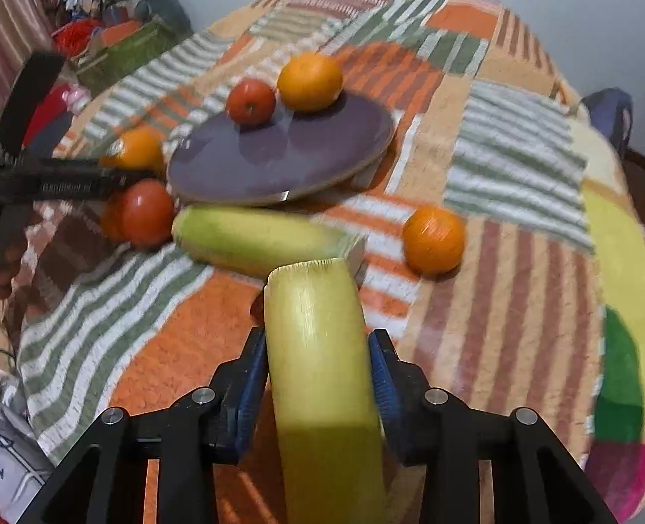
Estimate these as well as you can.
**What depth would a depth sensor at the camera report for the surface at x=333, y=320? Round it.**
about 10 centimeters

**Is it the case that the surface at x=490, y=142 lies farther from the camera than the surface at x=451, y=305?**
yes

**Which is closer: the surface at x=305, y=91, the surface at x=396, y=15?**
the surface at x=305, y=91

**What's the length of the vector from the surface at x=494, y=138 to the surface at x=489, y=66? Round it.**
about 23 centimeters

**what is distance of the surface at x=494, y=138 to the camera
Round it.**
about 22 centimeters

